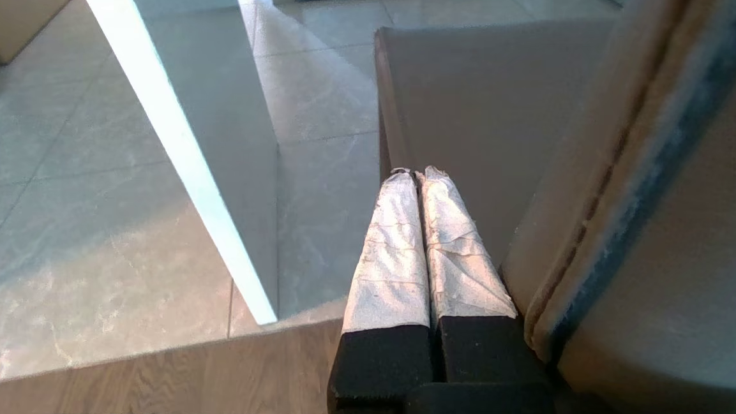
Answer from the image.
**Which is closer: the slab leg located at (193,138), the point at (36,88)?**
The slab leg located at (193,138)

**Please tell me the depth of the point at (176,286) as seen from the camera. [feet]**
3.0 feet

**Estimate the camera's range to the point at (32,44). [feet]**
6.3 feet

